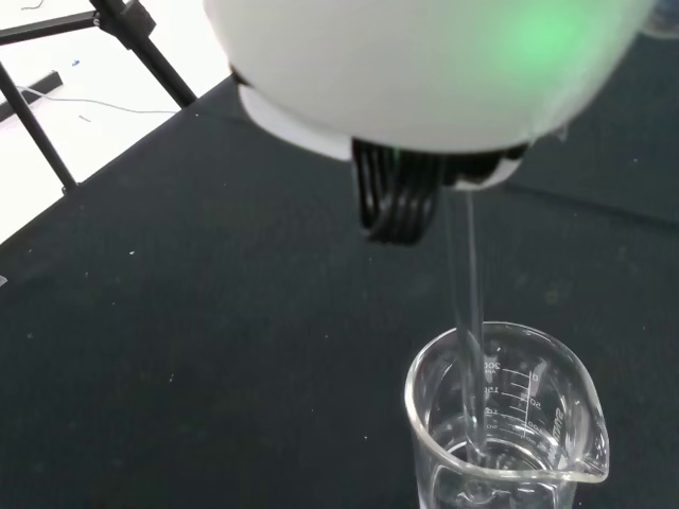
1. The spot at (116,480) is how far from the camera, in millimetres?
~343 millimetres.
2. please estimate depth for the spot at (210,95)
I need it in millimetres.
~632 millimetres.
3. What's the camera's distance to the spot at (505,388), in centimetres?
~27.6 centimetres.
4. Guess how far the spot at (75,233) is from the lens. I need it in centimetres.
~50.2 centimetres.
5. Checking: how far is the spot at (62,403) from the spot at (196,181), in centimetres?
~21.2 centimetres.
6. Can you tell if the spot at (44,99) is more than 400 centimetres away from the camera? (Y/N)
N.
